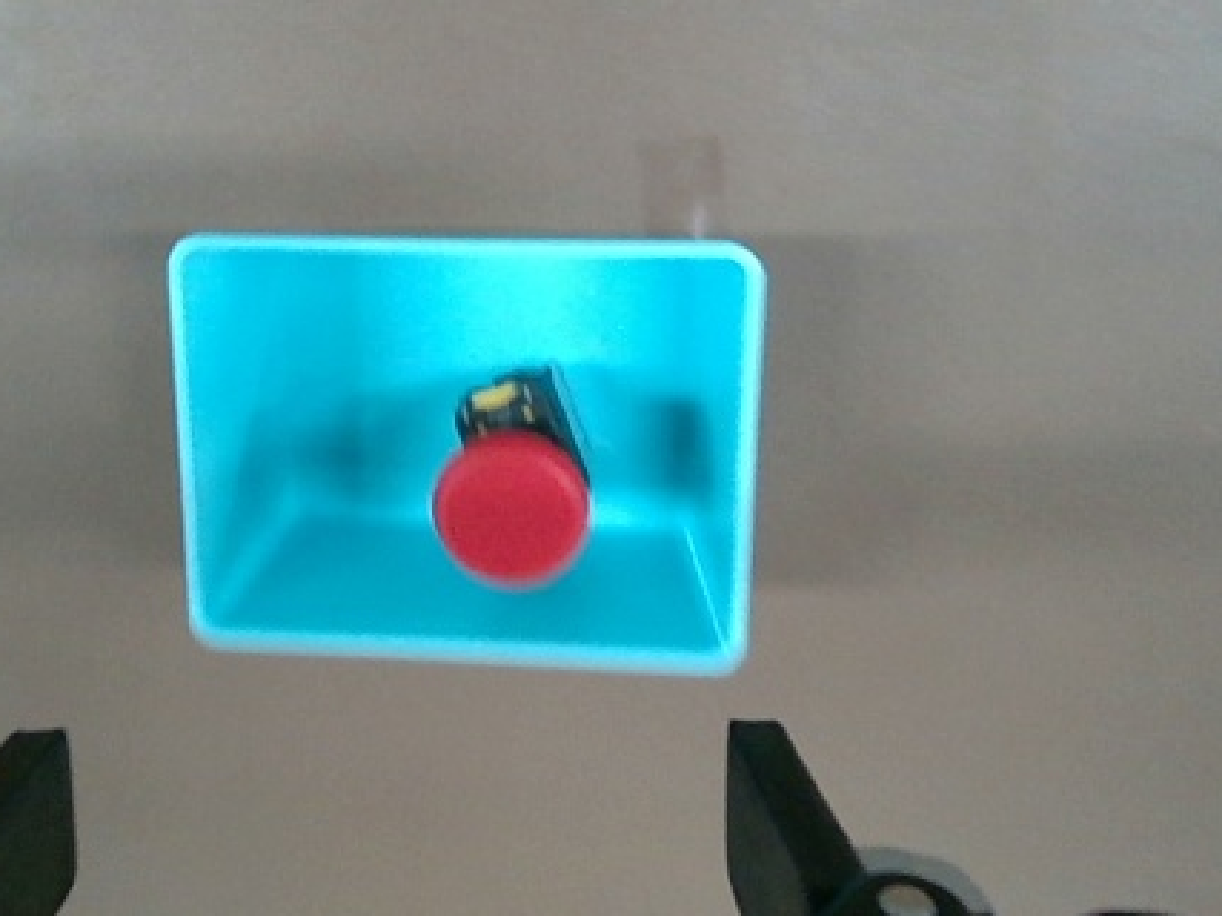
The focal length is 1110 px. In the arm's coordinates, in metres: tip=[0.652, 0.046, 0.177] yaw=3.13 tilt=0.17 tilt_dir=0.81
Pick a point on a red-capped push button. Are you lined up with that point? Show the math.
Red-capped push button: pixel (505, 510)
Spot straight below the gripper: (484, 497)
Error right in the image ≈ 0.005 m
Error up in the image ≈ -0.004 m
Image right, in the arm's axes = (cos(yaw), sin(yaw)) = (cos(3.13), sin(3.13)) = (-1.000, 0.012)
Image up, in the arm's axes = (-sin(yaw), cos(yaw)) = (-0.012, -1.000)
Move = error right × image right + error up × image up = 0.005 × (-1.000, 0.012) + (-0.004) × (-0.012, -1.000) = (-0.005, 0.004) m
Goal = tip + move = (0.652, 0.046) + (-0.005, 0.004) = (0.647, 0.050) m
Distance to move = √((-0.005)² + 0.004²) = 0.006 m
Lined up (within 0.02 m)? 0.006 < 0.02, so yes
